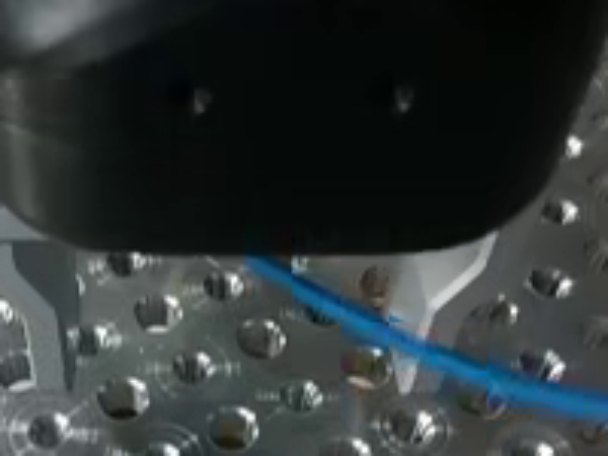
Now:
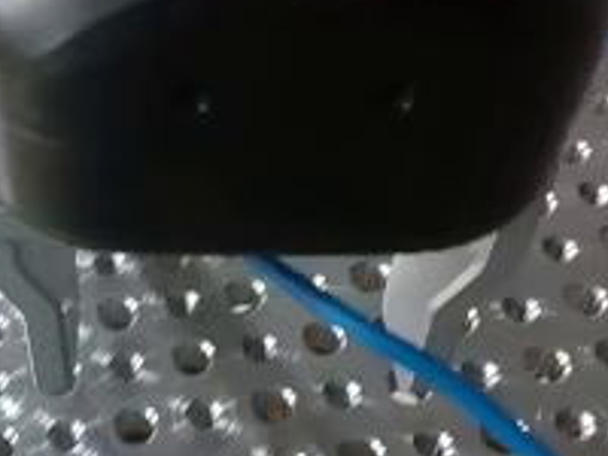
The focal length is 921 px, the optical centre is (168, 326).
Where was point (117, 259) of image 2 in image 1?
[229, 281]
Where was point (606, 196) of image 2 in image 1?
out of view
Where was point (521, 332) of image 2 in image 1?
out of view
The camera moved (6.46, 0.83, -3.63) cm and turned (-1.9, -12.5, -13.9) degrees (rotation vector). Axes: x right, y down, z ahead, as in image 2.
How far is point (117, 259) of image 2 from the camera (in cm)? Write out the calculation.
Same point in image 1: (229, 281)
Lens distortion: small
With the camera's turn undone = (229, 281) rotated by (1.9, 12.5, 13.9) degrees = (449, 290)
Shift in x = 449 − 117 = 332 px
Pixels from centre = 449 − 168 = 281 px
Depth = (focal length × move right − pixels from centre × move ahead) ÷ shift = (921 × 6.46 − 281 × (-3.63)) ÷ 332 = (5949.66 − (-1020.03)) ÷ 332 = 6969.69 ÷ 332 = 21.0 cm
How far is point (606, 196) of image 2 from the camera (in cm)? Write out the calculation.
Same point in image 1: out of view, so can't triangulate
Depth by eye ≈ 21.5 cm
